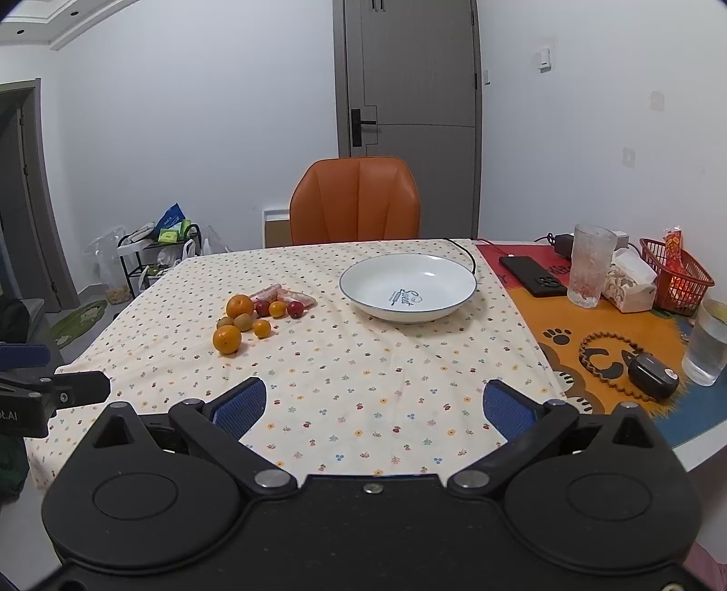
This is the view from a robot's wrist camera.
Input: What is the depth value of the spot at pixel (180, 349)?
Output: 0.428 m
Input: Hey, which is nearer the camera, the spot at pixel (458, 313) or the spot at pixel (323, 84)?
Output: the spot at pixel (458, 313)
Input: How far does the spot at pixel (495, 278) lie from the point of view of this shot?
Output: 0.584 m
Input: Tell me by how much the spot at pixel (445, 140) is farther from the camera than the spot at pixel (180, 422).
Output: 1.845 m
